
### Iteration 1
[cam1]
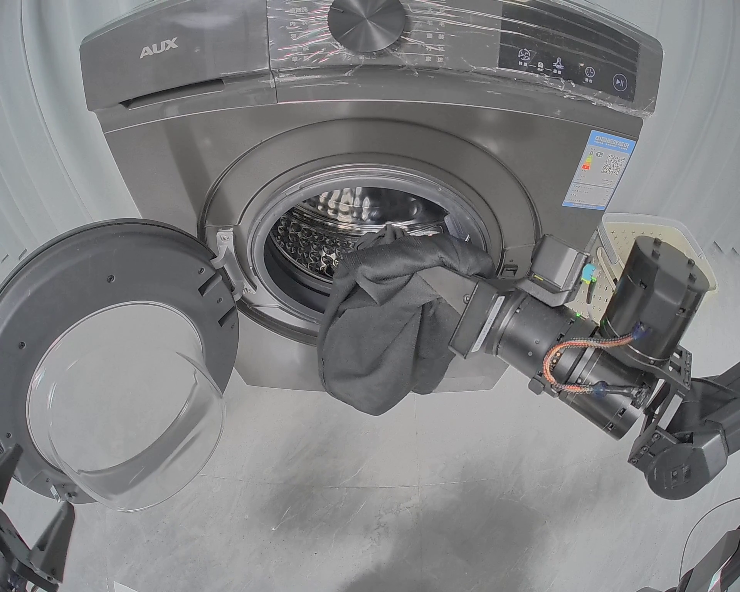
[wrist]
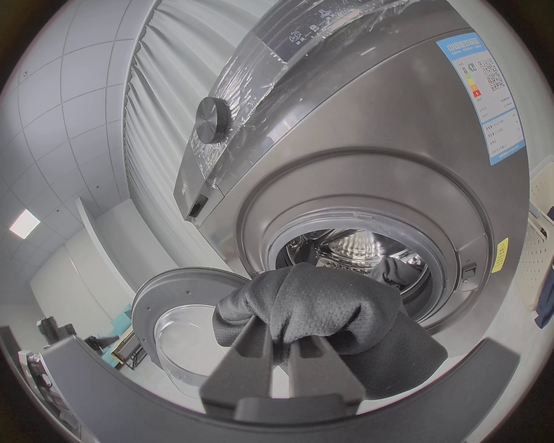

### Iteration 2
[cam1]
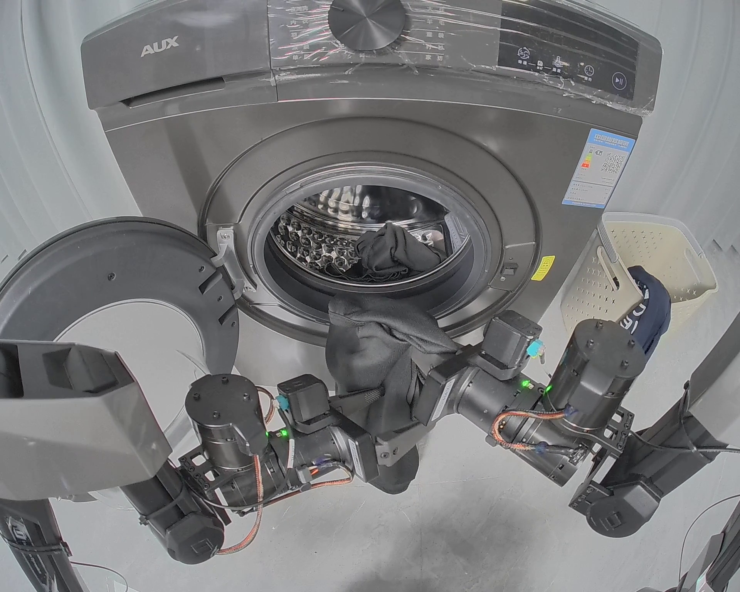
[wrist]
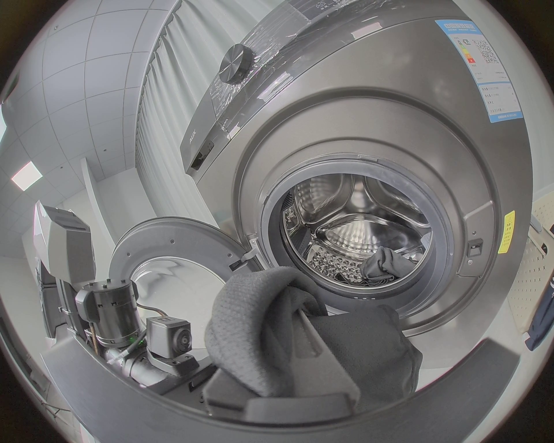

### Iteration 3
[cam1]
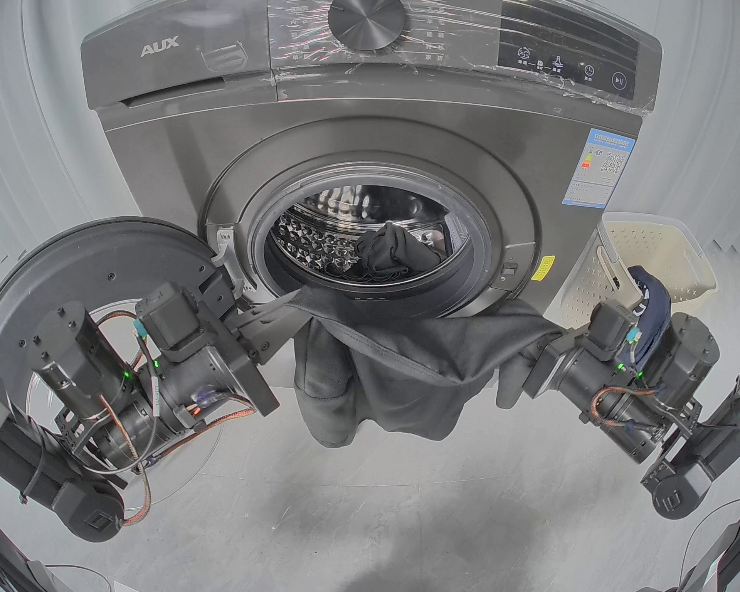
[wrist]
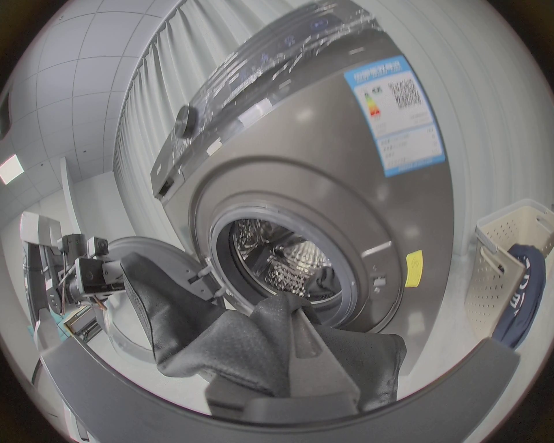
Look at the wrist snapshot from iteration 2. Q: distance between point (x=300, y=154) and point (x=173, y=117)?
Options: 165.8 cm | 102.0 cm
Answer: 165.8 cm
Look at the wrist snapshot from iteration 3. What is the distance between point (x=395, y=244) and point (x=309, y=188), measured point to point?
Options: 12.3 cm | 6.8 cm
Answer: 12.3 cm
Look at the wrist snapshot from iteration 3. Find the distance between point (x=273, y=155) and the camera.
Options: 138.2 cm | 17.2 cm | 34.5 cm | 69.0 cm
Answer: 17.2 cm
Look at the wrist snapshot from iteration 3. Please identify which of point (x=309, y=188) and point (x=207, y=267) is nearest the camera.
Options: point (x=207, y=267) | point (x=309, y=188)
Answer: point (x=309, y=188)
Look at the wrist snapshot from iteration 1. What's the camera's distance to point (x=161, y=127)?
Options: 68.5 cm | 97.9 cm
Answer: 97.9 cm
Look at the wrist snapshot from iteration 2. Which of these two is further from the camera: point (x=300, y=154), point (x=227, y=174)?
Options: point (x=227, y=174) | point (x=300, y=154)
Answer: point (x=227, y=174)
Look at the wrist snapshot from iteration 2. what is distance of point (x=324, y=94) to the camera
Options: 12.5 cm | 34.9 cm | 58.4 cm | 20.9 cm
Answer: 12.5 cm
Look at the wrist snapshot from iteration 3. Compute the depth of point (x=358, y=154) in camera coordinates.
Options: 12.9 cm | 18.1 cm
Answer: 12.9 cm
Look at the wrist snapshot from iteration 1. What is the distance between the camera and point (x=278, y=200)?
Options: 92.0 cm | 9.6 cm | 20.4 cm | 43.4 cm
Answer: 20.4 cm
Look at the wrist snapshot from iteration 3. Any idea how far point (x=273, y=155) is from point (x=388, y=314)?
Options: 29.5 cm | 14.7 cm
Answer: 29.5 cm
